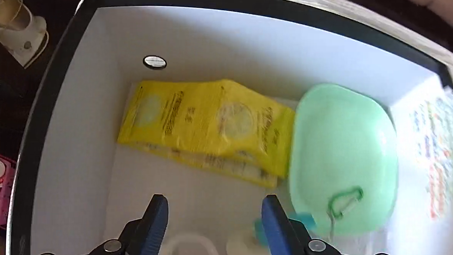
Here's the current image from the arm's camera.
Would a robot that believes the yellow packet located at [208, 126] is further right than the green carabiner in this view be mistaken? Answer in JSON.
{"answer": "yes"}

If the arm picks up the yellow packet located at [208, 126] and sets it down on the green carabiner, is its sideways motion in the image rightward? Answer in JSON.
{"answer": "yes"}

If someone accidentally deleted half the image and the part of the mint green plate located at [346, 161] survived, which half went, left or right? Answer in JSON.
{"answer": "left"}

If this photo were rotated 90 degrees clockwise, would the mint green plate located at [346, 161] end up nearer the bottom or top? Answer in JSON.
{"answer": "bottom"}

